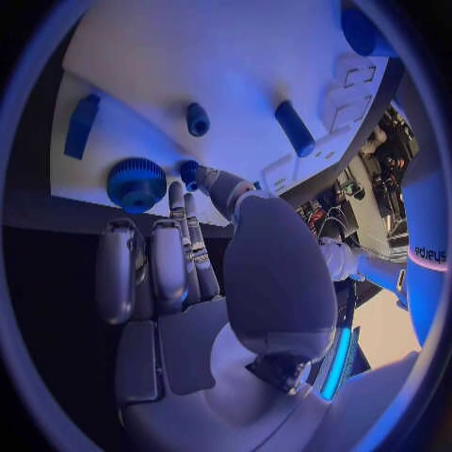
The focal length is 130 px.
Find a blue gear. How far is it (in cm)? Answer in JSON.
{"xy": [137, 184], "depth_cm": 9.5}
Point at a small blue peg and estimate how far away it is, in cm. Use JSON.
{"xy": [191, 173], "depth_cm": 11.7}
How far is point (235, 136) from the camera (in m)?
0.100
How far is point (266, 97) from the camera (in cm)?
7.1
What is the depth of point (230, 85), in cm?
5.9
